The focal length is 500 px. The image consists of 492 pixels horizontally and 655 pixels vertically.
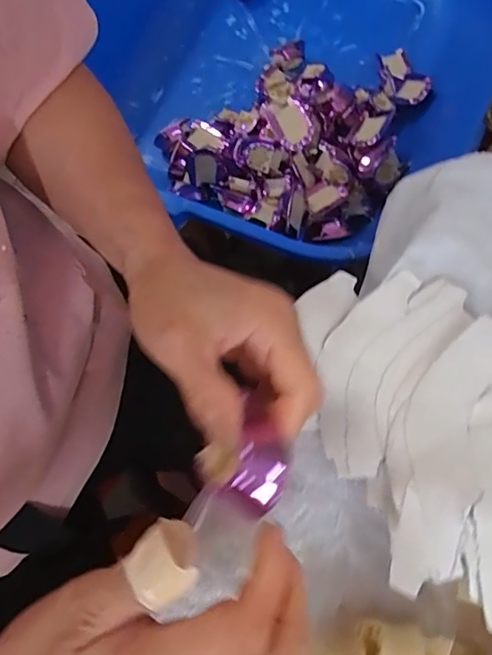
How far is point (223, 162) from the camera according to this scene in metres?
0.568

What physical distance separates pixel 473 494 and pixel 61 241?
308 mm

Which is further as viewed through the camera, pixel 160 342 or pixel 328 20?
pixel 328 20

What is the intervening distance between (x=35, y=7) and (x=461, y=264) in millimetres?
284

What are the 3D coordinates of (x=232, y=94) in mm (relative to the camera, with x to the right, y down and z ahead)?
(-18, -314, 662)

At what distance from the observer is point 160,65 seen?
2.261 feet

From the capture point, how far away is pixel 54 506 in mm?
376

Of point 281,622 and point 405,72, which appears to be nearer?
point 281,622

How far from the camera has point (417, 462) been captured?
253 mm

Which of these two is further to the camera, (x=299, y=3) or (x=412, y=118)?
(x=299, y=3)

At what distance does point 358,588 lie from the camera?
0.926 ft

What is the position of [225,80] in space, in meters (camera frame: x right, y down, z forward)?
(-0.028, -0.339, 0.670)

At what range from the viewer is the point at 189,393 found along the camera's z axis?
21.4 centimetres

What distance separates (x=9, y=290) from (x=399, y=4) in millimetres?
704

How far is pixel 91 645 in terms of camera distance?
0.168m

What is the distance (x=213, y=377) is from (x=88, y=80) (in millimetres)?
217

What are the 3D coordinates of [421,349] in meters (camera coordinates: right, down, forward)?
(0.101, 0.012, 0.287)

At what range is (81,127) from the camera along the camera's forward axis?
0.301 meters

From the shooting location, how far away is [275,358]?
0.722 ft

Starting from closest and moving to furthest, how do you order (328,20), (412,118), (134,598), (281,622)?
(134,598) → (281,622) → (412,118) → (328,20)

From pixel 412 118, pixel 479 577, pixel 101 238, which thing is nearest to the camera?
pixel 479 577

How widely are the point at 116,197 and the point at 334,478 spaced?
200 millimetres

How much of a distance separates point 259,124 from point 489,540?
492 mm
